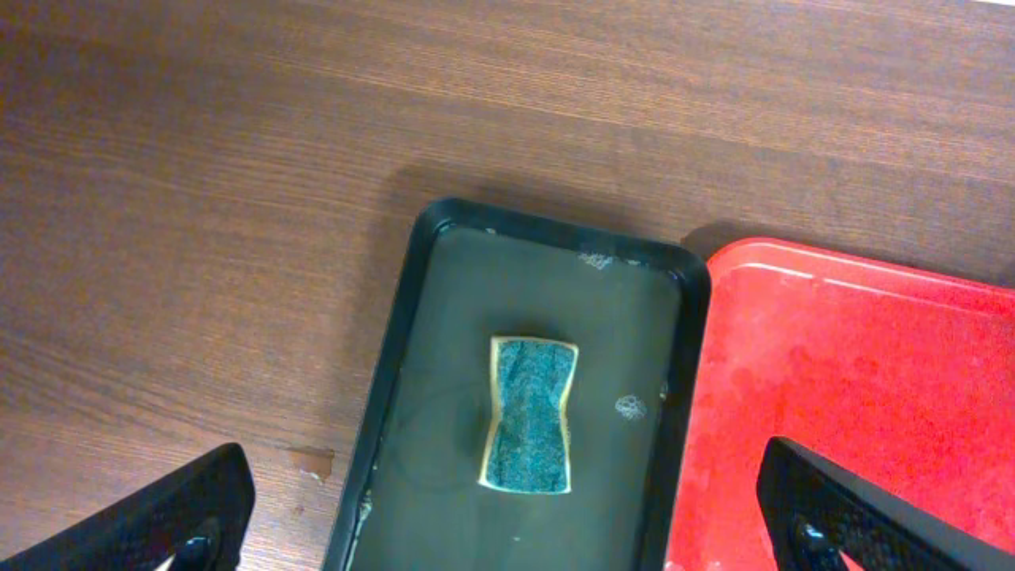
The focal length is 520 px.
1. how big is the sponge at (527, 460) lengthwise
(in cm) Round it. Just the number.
9
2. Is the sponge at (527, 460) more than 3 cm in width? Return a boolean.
true
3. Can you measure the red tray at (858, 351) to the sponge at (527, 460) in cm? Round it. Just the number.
24
